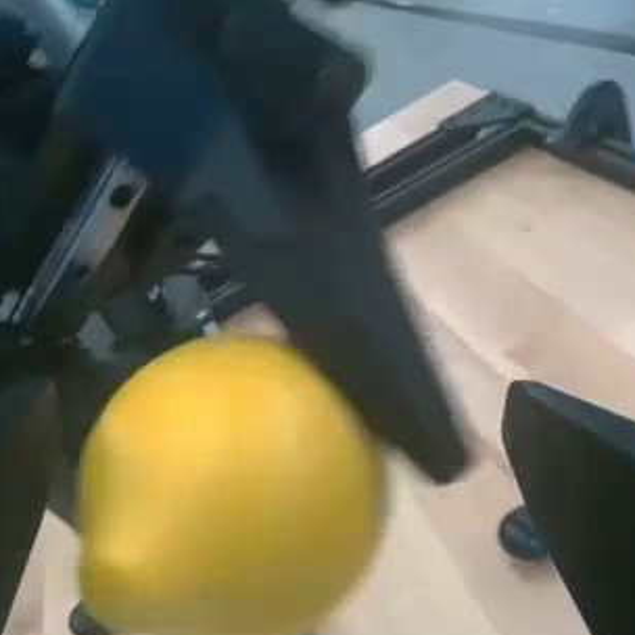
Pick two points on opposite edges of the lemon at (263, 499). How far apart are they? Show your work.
Physical size ≈ 4.1 cm
Endpoints: (79, 489), (385, 506)
Size in the image = √((385 - 79)² + (506 - 489)²) = 306 px
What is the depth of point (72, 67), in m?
0.10
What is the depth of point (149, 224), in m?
0.15
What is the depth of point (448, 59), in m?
3.18
